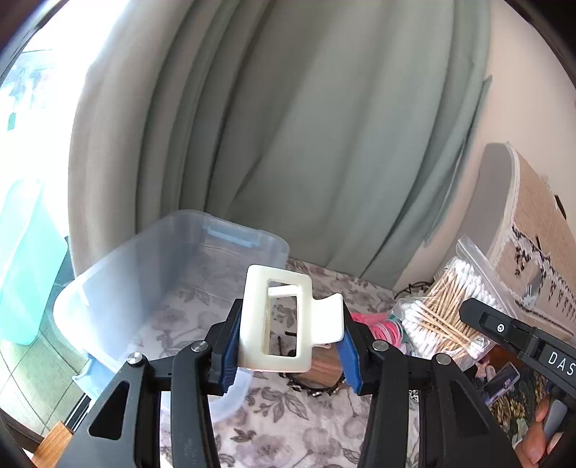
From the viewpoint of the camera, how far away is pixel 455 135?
0.353 m

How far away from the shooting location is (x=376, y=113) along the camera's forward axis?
39.9 cm

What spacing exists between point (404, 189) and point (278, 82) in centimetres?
37.5

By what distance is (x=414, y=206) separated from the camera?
0.469 meters

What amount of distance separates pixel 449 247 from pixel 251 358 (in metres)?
0.668

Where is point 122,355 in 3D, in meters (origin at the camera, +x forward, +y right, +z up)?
(0.243, -0.257, -0.169)

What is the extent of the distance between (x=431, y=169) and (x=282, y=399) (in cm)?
56.6

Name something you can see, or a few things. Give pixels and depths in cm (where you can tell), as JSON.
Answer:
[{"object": "clear plastic container", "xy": [151, 273]}, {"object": "grey-green curtain", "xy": [306, 126], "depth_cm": 41.4}]

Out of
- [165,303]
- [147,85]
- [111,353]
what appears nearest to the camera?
[147,85]

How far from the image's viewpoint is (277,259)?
31.4cm

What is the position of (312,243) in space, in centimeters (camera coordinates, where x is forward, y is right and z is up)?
(59.0, 6.9, 1.1)

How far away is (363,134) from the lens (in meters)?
0.428

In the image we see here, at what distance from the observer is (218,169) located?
50.1 cm

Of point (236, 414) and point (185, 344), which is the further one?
point (185, 344)

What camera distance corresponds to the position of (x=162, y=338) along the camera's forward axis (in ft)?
0.994

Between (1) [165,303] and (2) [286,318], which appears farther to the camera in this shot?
(2) [286,318]

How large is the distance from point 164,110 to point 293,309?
1.423 ft

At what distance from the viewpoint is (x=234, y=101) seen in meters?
0.415
